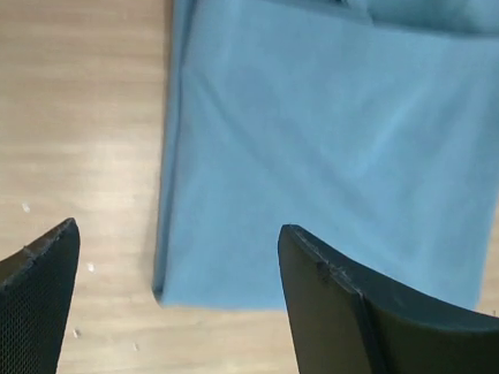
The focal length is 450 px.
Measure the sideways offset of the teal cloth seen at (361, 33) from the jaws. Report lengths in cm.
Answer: right 10.8 cm
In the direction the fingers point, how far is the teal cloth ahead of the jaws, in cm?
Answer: 16.0 cm
